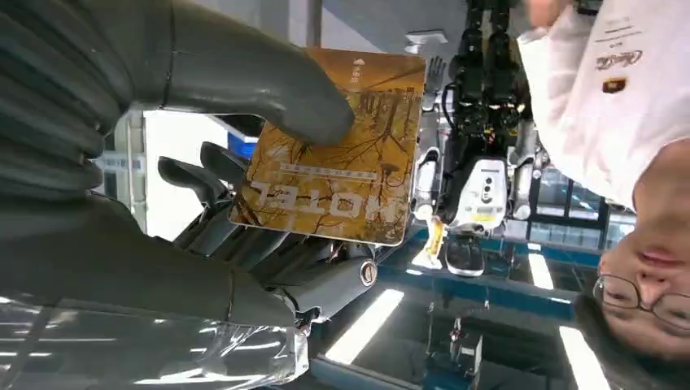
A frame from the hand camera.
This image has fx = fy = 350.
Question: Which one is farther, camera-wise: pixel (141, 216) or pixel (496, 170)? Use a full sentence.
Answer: Of pixel (141, 216) and pixel (496, 170), the one farther from the camera is pixel (141, 216).

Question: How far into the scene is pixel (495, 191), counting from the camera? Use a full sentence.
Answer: Pixel (495, 191) is at a depth of 1.80 m.

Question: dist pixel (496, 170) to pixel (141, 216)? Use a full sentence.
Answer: The distance of pixel (496, 170) from pixel (141, 216) is about 2.98 m.

